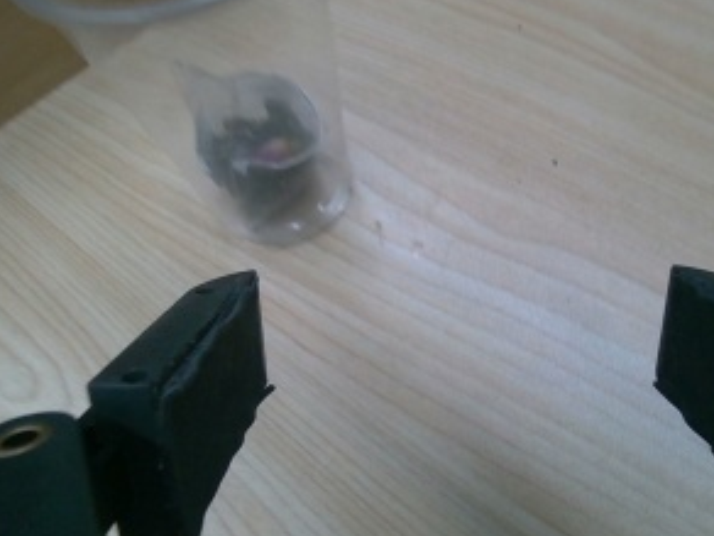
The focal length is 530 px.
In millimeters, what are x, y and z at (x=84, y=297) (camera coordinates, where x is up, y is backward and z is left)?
(-10, -187, 89)

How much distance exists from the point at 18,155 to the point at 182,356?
0.197 meters

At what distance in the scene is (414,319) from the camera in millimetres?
163

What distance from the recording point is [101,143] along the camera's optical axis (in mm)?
222

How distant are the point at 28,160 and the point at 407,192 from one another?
0.497 feet

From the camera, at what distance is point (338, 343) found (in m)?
0.163

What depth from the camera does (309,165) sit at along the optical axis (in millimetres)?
158

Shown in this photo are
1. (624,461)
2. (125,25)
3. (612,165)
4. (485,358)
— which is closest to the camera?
(125,25)

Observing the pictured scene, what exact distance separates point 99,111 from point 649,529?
24.5 cm

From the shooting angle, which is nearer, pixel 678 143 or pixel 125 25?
pixel 125 25

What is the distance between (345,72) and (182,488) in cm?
19.1

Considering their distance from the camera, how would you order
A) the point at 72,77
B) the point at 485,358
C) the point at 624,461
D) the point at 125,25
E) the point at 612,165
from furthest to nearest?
the point at 72,77
the point at 612,165
the point at 485,358
the point at 624,461
the point at 125,25

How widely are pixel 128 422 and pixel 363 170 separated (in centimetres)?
14.4

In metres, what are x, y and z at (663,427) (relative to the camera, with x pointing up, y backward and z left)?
(-0.043, -0.136, -0.083)

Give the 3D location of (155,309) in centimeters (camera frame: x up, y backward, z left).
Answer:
(-1.3, -18.0, 6.4)

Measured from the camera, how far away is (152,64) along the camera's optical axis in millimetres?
119

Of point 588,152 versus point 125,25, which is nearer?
point 125,25

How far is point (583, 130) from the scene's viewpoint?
0.189m

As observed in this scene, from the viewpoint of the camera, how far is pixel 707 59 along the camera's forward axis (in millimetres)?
198

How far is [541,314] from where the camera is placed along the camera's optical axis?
15.7 centimetres

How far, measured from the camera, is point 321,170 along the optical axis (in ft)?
0.540

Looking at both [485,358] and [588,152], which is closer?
[485,358]

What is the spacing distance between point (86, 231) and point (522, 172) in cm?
15.7
